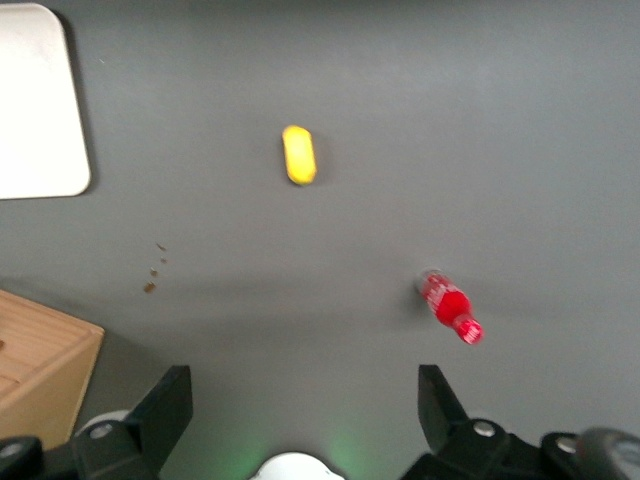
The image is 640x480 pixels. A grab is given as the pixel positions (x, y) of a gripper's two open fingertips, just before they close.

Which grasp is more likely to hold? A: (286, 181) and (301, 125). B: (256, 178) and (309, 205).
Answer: A

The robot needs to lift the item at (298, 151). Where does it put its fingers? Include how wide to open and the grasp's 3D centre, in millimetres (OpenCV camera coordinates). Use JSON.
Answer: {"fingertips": [[280, 157], [320, 154]], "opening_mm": 60, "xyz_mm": [-36, -125, 570]}

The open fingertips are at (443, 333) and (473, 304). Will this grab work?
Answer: Yes

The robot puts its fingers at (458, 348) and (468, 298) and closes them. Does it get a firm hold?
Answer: Yes

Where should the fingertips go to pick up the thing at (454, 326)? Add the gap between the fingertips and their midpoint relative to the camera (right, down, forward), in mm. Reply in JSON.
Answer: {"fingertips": [[443, 331], [474, 307]], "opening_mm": 48, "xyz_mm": [166, 98, 476]}

